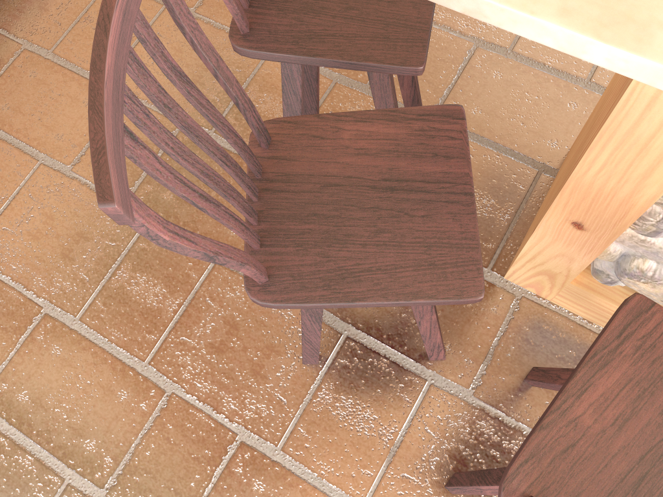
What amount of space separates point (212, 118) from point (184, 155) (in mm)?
115

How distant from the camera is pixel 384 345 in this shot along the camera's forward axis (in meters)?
1.82

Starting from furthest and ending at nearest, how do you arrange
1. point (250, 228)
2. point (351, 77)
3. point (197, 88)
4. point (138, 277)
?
point (351, 77) > point (138, 277) > point (250, 228) > point (197, 88)

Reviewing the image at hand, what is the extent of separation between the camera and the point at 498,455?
1.68m

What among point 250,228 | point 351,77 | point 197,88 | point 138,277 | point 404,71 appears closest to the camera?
point 197,88

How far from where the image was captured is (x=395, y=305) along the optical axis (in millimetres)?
1010

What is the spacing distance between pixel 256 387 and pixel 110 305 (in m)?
0.59

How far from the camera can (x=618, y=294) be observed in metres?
1.60

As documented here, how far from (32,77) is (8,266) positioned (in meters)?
0.81

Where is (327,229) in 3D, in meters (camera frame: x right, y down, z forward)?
(-0.01, -0.03, 1.05)

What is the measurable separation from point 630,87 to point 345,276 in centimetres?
55

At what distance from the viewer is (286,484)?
171cm

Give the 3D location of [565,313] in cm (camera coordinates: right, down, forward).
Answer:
(73, 20, 180)

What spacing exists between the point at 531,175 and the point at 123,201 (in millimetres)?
1650

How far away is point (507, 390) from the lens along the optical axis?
174 centimetres

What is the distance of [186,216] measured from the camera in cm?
204

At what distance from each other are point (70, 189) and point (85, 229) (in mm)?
183

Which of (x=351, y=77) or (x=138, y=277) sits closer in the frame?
(x=138, y=277)

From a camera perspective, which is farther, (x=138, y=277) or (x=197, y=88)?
(x=138, y=277)

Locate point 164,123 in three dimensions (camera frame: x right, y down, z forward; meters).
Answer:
(-0.64, -0.47, 2.18)

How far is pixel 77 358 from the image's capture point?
1.90 meters

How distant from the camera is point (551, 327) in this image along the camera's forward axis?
1792mm
